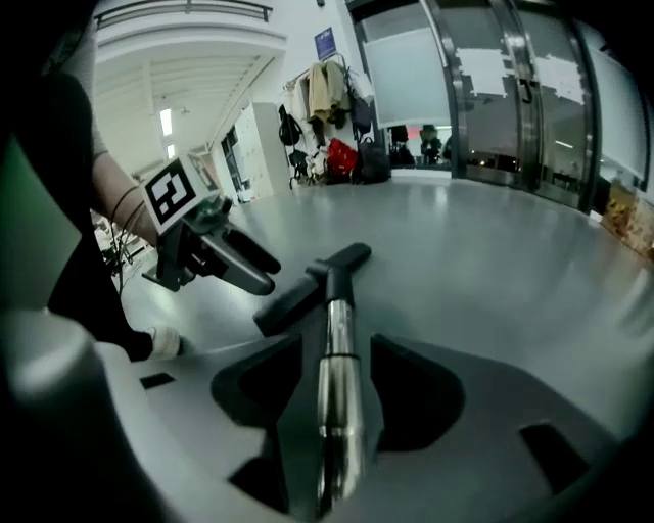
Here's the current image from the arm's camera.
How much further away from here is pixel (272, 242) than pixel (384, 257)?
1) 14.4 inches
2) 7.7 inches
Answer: 2
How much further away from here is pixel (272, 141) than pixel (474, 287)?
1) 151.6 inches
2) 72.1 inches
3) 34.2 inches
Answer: 2
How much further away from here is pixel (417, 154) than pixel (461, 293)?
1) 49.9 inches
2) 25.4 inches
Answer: 1
